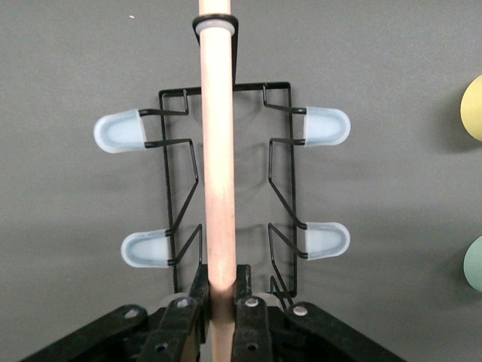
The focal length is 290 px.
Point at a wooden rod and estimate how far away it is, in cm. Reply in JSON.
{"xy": [216, 75], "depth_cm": 12.3}
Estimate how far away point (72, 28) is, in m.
0.290
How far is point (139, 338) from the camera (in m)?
0.106
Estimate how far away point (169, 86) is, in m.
0.300
